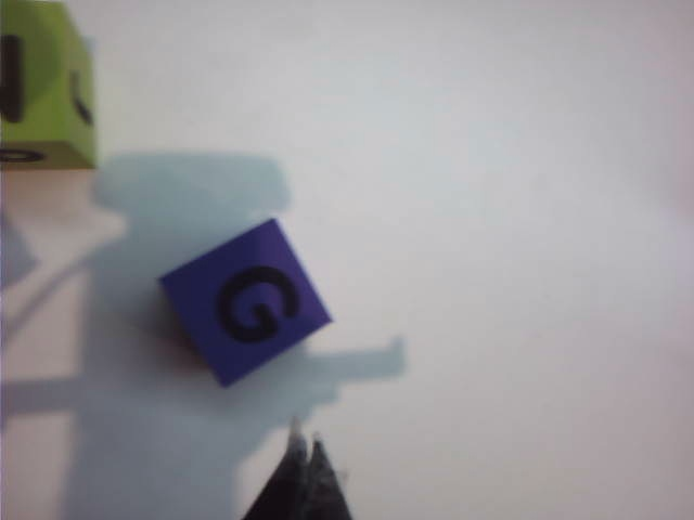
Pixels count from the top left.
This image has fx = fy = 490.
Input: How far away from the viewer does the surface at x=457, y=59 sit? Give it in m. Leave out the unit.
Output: 0.278
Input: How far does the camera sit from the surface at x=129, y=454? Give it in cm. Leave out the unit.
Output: 22.8
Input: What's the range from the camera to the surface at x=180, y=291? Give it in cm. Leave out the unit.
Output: 18.8
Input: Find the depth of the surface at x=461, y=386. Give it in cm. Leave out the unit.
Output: 27.7
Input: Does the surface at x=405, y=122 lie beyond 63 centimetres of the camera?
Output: Nope
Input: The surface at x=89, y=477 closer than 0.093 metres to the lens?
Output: Nope
